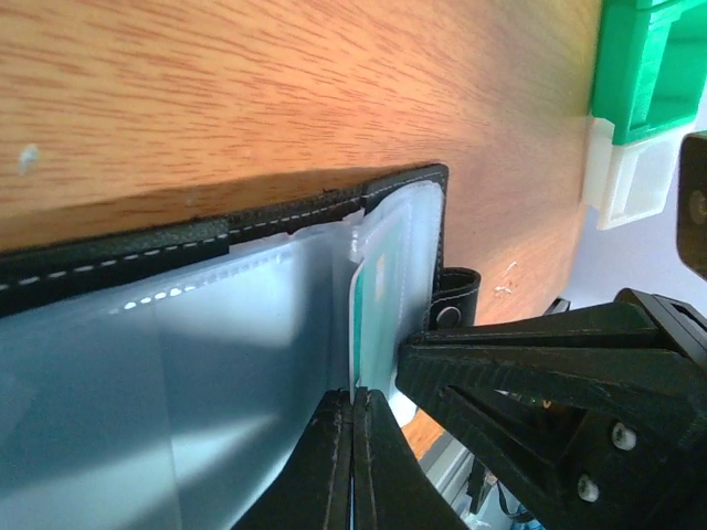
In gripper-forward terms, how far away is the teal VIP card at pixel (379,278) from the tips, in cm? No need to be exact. 3
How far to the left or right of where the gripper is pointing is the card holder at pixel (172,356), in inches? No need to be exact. 1 left
